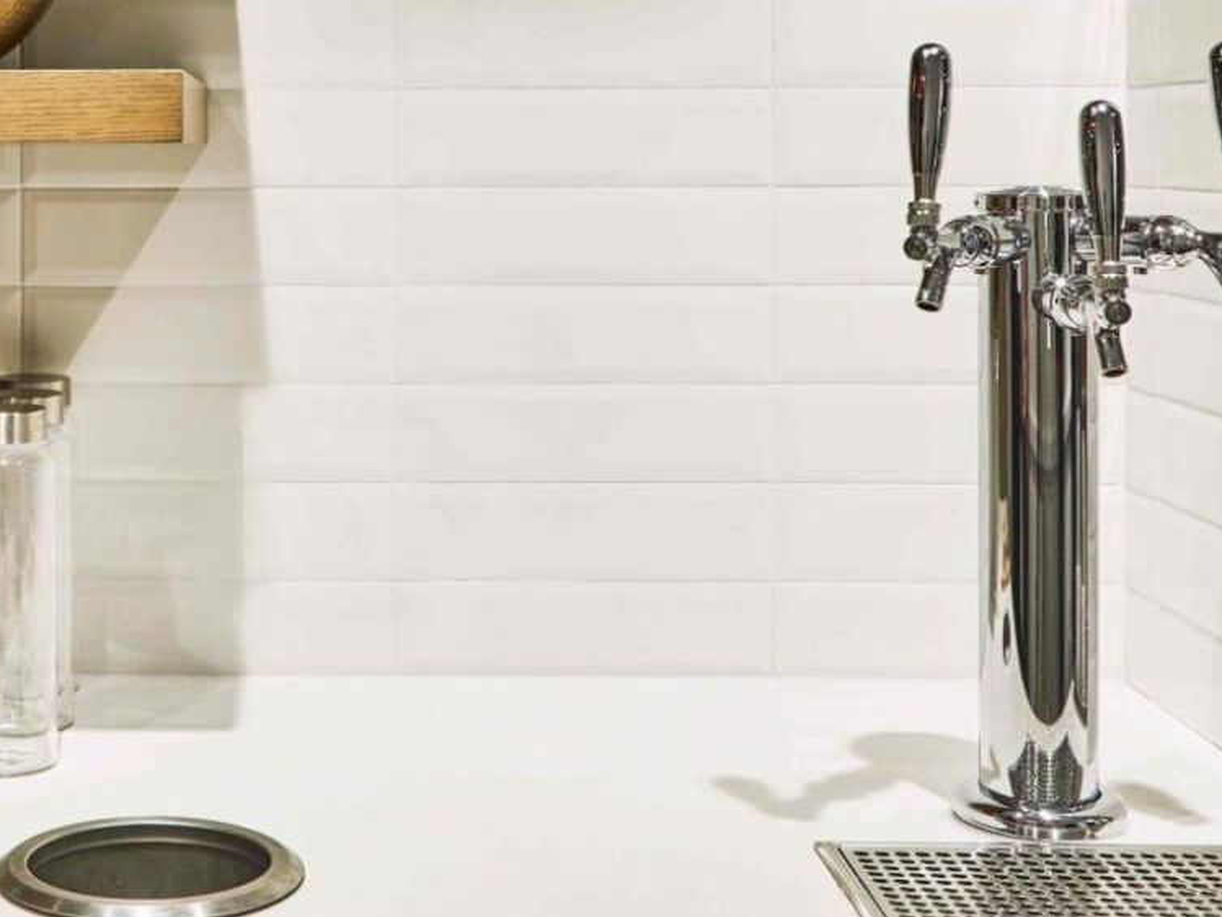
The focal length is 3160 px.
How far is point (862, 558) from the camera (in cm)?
220.8
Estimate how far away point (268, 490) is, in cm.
221.4
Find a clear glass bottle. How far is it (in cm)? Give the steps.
Location: (5, 594)
Edges: (2, 405), (5, 777)
Span in the image = sqrt((5 - 2)^2 + (777 - 405)^2) = 372 px
True span ≈ 23.1 cm
Distance = focal length * true span / span in the image = 3160 * 23.1 / 372 = 196.2 cm
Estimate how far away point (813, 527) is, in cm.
220.5
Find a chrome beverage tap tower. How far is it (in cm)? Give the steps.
Location: (1053, 428)
Edges: (1020, 839), (1092, 101)
Span in the image = sqrt((1092 - 1020)^2 + (839 - 101)^2) = 742 px
True span ≈ 41.6 cm
Distance = focal length * true span / span in the image = 3160 * 41.6 / 742 = 177.2 cm
